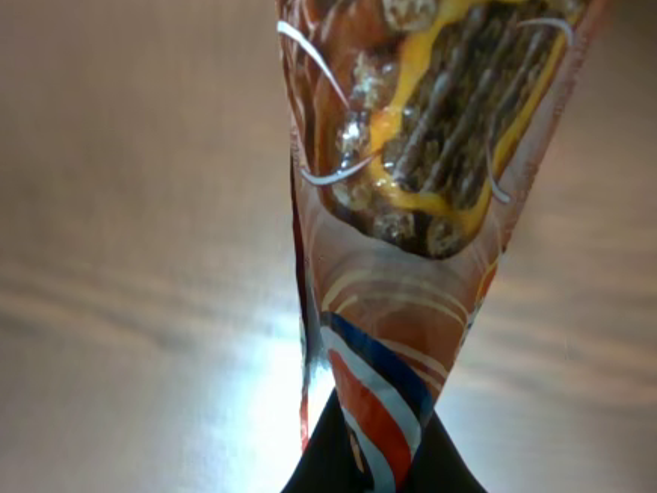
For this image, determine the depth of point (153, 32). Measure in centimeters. About 22.1 cm from the camera.
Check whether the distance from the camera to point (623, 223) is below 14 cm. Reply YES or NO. NO
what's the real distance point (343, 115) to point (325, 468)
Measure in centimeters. They're about 4.5 cm apart.
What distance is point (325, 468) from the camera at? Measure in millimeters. Roughly 64 mm from the viewpoint.
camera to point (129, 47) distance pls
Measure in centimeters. About 22.4 cm.
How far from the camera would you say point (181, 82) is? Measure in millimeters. I'd say 223 mm.
